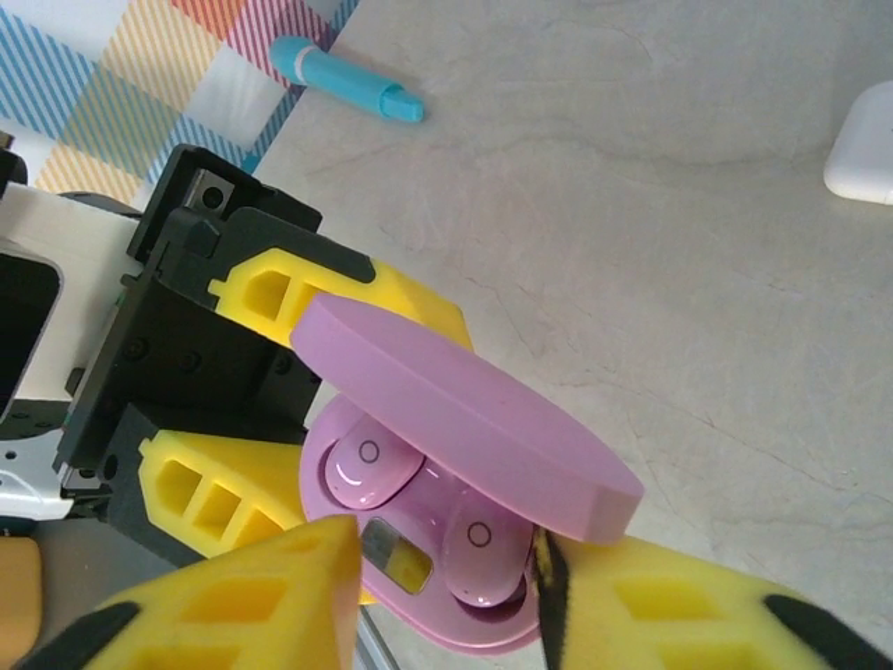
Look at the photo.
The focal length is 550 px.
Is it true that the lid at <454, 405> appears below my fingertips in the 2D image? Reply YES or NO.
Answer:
NO
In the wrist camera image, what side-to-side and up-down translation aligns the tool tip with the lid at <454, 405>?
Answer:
right: 0.000 m and up: 0.034 m
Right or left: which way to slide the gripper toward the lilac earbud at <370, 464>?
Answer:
left
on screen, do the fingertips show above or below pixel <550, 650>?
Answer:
above
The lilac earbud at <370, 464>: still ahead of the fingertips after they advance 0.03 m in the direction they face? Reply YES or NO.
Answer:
NO
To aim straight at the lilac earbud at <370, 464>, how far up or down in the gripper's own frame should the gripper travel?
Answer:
up: 0.006 m
